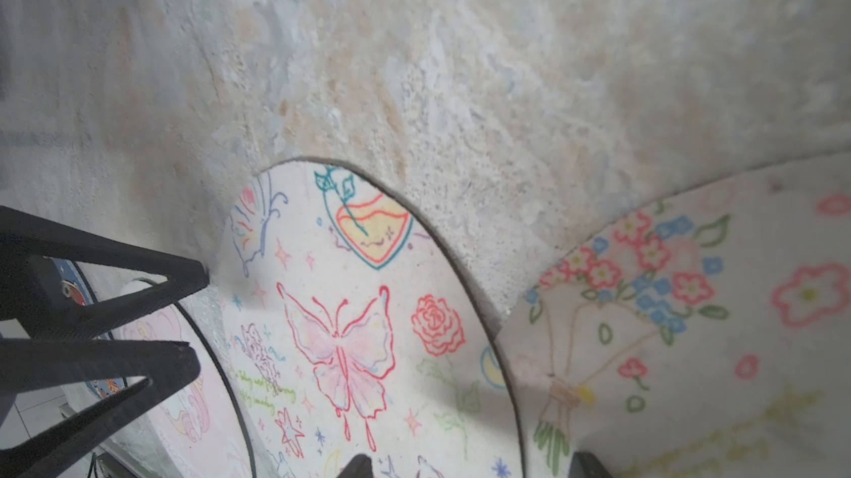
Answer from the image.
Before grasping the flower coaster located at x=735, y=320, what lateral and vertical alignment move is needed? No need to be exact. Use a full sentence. You point straight at the flower coaster located at x=735, y=320 after moving 5 cm right and 5 cm up.
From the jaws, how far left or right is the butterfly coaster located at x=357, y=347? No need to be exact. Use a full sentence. The TCP must translate sideways to align with the butterfly coaster located at x=357, y=347, by 5 cm left.
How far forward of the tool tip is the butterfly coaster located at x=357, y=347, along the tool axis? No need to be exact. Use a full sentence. In the pointing direction, the distance still to close between the jaws and the butterfly coaster located at x=357, y=347 is 4 cm.
